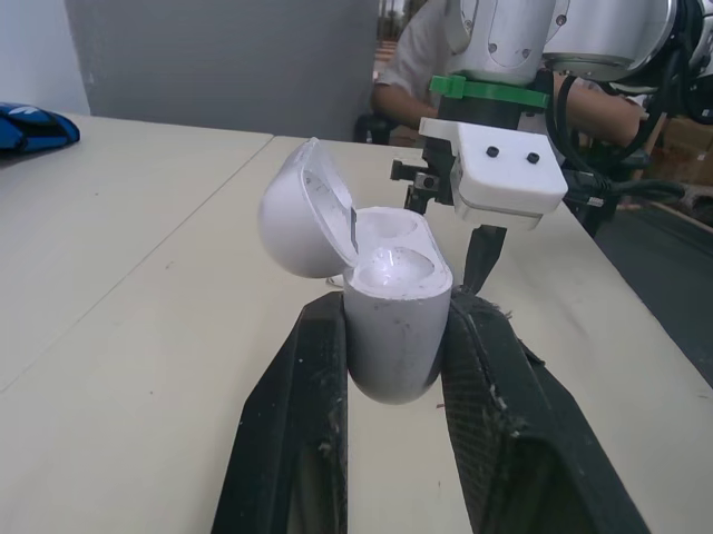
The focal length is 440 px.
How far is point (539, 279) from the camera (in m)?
0.340
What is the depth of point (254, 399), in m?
0.064
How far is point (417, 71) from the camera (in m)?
0.919
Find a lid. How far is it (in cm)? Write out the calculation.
Pixel: (305, 217)
Opposite edges: (279, 170), (337, 274)
Size in the image = √((337 - 279)² + (274 - 170)²) = 119 px
Real size ≈ 2.2 cm
Depth = focal length · real size / size in the image = 440 · 2.2 / 119 = 8.1 cm
